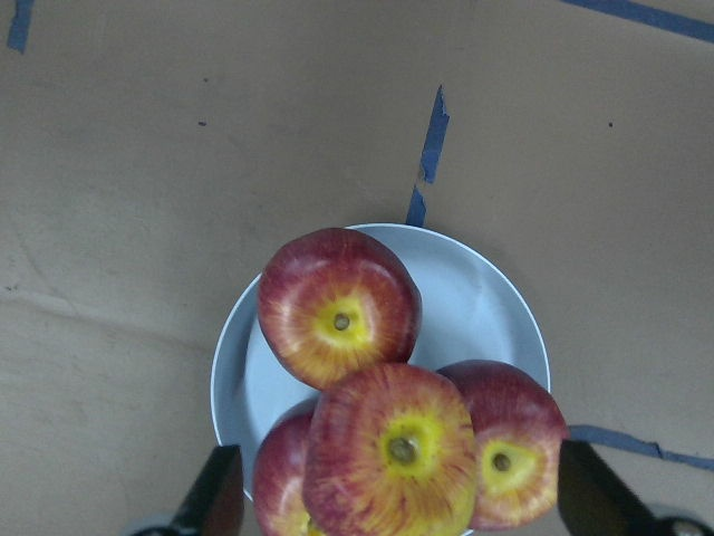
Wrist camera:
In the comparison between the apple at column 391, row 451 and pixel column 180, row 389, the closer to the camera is the apple at column 391, row 451.
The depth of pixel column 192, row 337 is 292 mm.
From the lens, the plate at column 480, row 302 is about 285 mm away.
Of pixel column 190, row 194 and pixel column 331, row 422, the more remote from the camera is pixel column 190, row 194.
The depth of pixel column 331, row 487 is 172 mm.
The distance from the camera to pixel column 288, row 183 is 285 mm.
